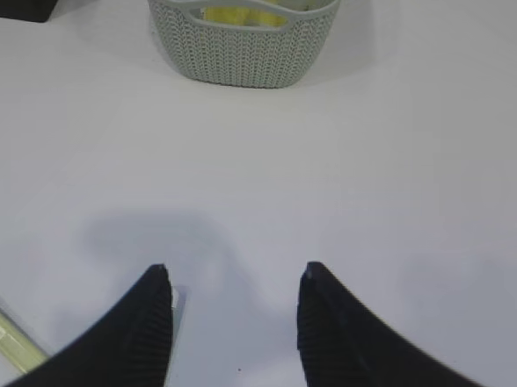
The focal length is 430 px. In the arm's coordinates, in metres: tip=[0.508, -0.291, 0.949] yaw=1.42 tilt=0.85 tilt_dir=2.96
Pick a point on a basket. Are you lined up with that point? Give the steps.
Basket: pixel (245, 35)
Going straight down, the gripper lands at: (222, 334)
Offset right in the picture ≈ 0.018 m
Offset up in the picture ≈ 0.204 m
Picture right, in the arm's axes = (cos(yaw), sin(yaw)) = (cos(1.42), sin(1.42)) = (0.150, 0.989)
Picture up, in the arm's axes = (-sin(yaw), cos(yaw)) = (-0.989, 0.150)
Move = offset right × picture right + offset up × picture up = 0.018 × (0.150, 0.989) + 0.204 × (-0.989, 0.150) = (-0.199, 0.048) m
Goal = tip + move = (0.508, -0.291) + (-0.199, 0.048) = (0.309, -0.243) m
Distance to move = √((-0.199)² + 0.048²) = 0.205 m
Lined up (within 0.02 m)? 0.205 ≥ 0.02, so no
